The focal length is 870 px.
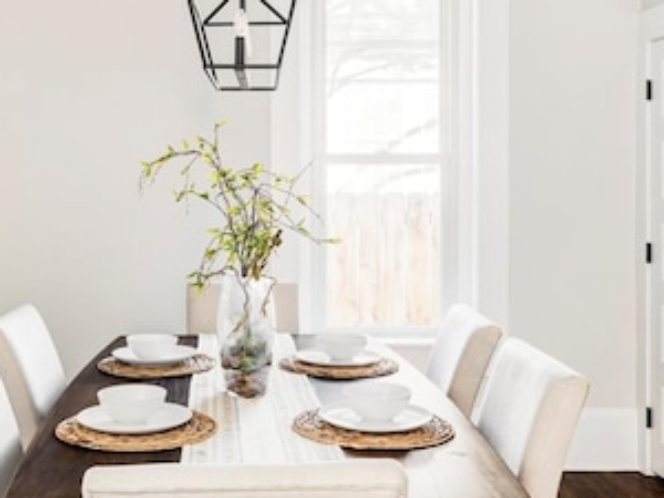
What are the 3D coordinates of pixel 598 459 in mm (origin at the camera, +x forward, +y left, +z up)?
(4033, -1160, -917)

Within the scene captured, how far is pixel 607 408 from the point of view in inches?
159

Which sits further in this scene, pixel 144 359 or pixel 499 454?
pixel 144 359

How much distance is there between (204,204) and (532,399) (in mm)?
2246

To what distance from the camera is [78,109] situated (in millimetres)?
3751

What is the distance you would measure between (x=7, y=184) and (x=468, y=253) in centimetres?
212

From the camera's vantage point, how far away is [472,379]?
256 cm

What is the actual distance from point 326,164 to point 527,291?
1063 millimetres

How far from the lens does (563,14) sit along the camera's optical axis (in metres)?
3.90

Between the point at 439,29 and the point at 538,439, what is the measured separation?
2.66 meters

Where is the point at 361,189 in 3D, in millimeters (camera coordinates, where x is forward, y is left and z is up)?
(4088, -134, 284)

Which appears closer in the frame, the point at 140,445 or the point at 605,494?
the point at 140,445

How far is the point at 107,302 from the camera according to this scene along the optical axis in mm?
3835

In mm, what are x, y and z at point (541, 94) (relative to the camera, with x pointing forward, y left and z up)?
(3920, -920, 693)

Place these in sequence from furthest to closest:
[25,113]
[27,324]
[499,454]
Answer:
1. [25,113]
2. [27,324]
3. [499,454]

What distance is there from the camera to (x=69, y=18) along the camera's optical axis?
12.2 ft

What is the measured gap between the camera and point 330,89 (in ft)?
13.2

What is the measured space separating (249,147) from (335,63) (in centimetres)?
60

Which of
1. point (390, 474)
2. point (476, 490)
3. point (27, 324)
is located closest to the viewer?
point (390, 474)

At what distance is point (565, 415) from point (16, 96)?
286 centimetres

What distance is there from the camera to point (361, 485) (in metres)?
1.21

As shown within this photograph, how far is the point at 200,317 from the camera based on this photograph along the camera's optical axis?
3.27m
